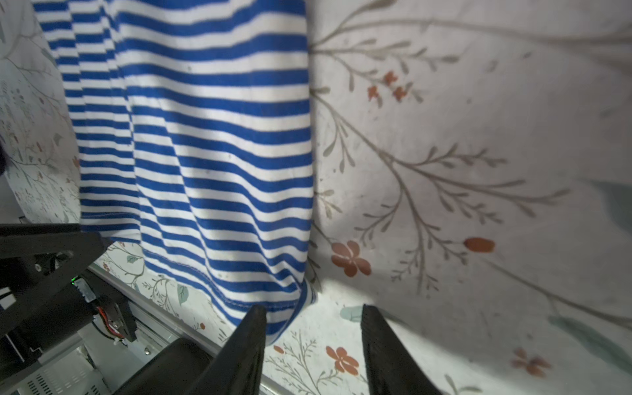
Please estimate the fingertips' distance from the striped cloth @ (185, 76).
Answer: 11.1 centimeters
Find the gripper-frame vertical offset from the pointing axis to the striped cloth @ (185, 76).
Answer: up by 8.8 centimeters
